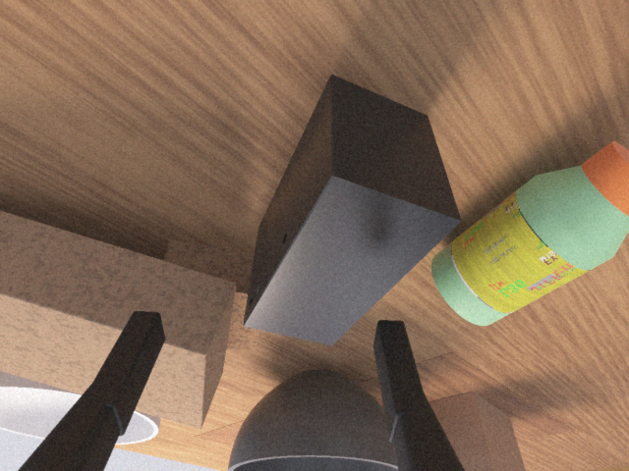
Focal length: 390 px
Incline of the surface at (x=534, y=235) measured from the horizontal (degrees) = 56
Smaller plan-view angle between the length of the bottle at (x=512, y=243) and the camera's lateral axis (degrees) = 61
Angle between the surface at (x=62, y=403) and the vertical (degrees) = 55
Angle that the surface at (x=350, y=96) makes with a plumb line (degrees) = 0
